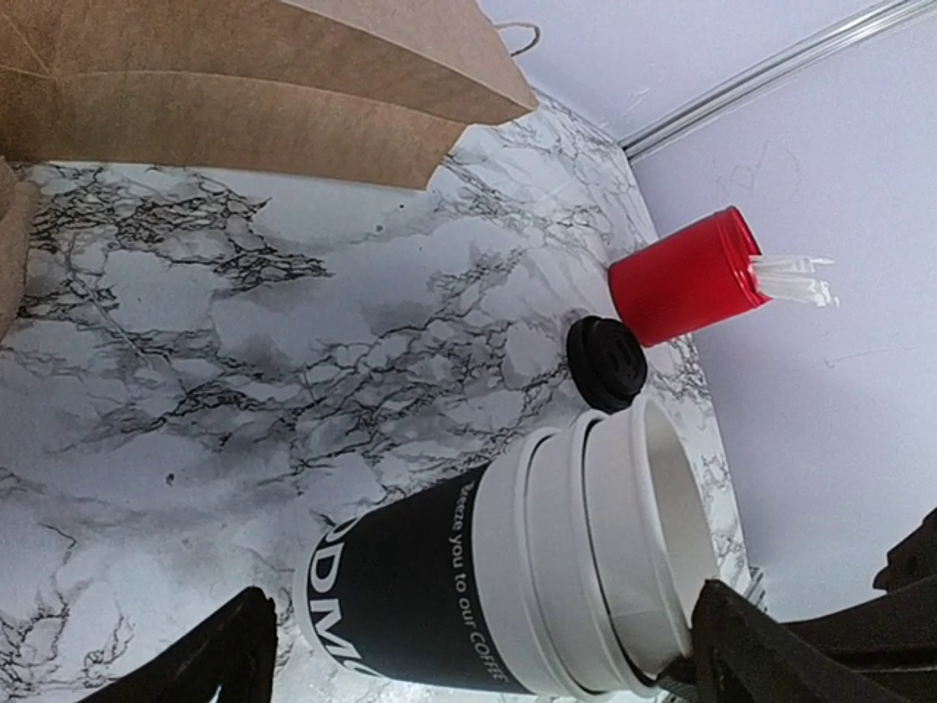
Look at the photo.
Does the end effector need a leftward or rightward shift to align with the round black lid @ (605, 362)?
right
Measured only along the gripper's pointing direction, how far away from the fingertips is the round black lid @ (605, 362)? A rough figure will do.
approximately 306 millimeters
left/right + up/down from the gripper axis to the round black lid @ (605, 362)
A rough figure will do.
right 105 millimeters, down 83 millimeters
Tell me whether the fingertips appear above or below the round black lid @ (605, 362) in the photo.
below
